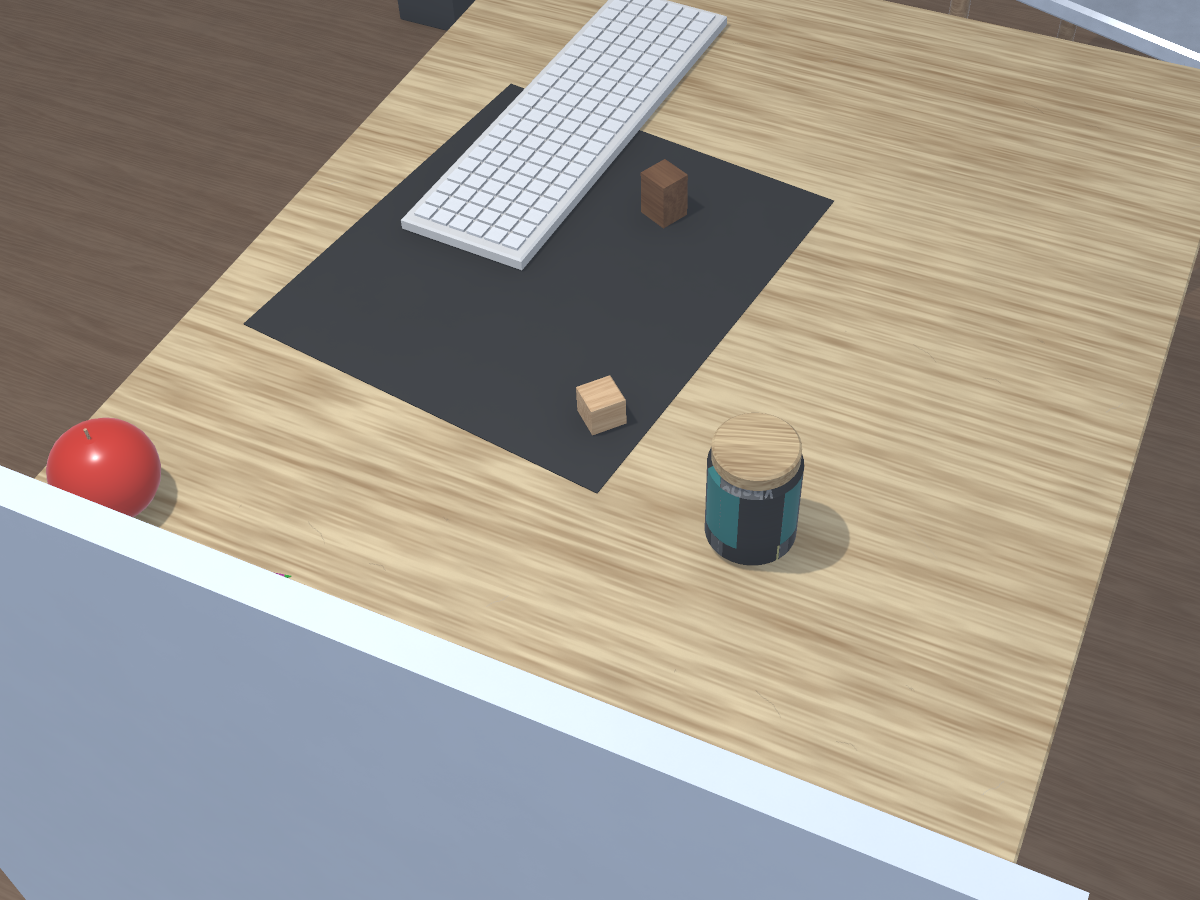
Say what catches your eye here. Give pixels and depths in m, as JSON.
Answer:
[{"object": "block", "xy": [664, 193], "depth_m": 1.303}, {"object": "jar", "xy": [753, 488], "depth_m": 1.009}]

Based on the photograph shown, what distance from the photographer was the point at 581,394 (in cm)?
115.9

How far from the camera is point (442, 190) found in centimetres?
135.3

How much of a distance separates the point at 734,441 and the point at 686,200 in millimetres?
381

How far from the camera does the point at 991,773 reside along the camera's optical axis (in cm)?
96.3

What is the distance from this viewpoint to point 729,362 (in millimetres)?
1220

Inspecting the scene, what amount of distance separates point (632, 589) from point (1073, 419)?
1.292ft

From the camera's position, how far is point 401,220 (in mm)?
1334

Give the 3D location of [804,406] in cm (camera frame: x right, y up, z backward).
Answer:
(16.9, 3.6, -118.4)

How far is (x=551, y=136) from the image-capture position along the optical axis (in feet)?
4.598

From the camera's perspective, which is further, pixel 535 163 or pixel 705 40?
pixel 705 40

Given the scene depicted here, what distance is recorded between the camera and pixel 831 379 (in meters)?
1.203

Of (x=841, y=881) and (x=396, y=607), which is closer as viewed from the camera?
(x=841, y=881)

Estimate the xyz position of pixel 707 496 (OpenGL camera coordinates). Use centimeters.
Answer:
(7.9, -3.4, -105.6)

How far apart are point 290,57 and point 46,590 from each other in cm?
213.4

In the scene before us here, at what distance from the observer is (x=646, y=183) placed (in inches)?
51.80

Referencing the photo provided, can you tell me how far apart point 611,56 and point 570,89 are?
0.219ft

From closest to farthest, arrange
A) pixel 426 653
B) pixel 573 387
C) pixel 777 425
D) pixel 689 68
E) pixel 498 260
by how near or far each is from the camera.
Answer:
pixel 426 653
pixel 777 425
pixel 573 387
pixel 498 260
pixel 689 68
